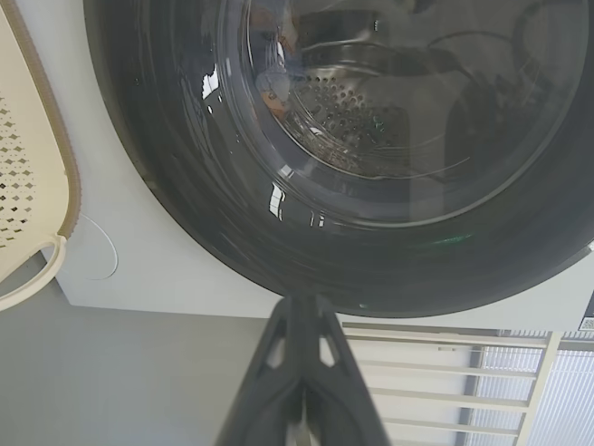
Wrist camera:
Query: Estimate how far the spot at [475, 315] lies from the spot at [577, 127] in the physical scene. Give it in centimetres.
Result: About 21.8 cm apart.
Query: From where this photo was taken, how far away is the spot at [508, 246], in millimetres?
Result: Estimated at 390 mm.
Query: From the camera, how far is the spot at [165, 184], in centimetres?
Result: Depth: 40.5 cm.
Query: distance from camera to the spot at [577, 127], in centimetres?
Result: It's roughly 34.0 cm from the lens.
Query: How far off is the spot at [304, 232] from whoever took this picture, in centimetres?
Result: Looks like 42.3 cm.
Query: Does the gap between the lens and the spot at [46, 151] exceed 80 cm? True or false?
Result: False
